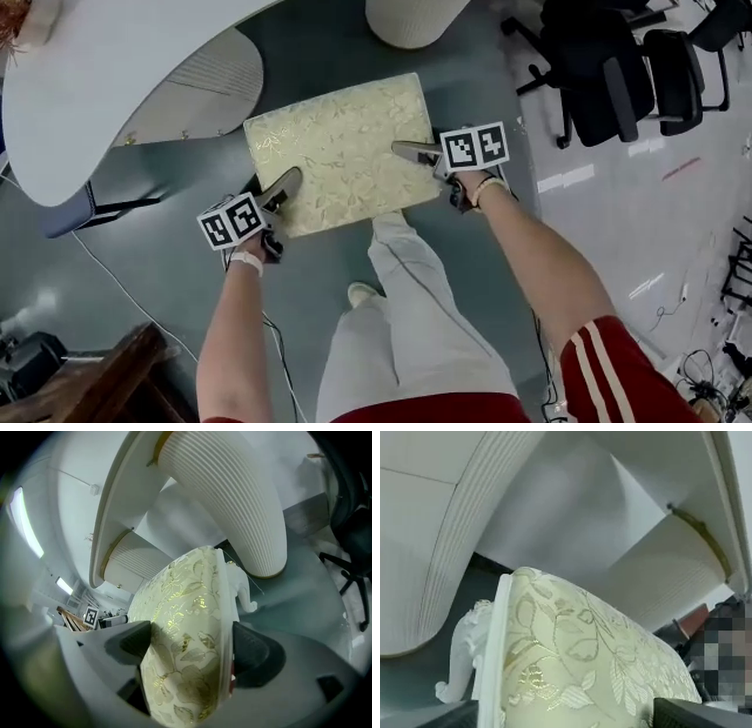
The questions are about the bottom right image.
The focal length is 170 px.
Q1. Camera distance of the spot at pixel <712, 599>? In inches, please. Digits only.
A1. 56.0

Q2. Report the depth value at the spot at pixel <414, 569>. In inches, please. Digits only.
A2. 9.4

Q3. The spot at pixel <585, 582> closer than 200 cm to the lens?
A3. yep

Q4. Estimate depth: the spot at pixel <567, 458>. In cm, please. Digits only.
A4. 60.8

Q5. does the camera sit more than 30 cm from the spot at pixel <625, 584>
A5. yep

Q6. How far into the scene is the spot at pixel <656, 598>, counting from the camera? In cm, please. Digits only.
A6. 47.9

